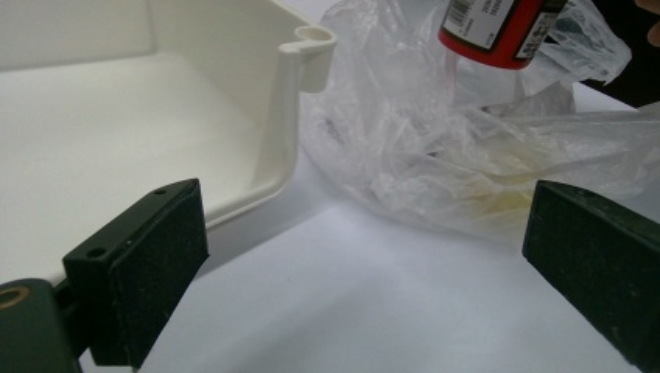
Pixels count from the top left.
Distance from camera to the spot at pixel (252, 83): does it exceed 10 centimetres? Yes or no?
Yes
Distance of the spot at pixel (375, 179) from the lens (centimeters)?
Around 18.2 centimetres
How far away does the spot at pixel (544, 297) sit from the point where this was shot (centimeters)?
Around 16.8 centimetres
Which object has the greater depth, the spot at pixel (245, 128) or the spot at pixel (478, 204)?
The spot at pixel (245, 128)
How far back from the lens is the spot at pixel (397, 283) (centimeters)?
Around 16.0 centimetres
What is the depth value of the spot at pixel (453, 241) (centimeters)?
Around 18.4 centimetres
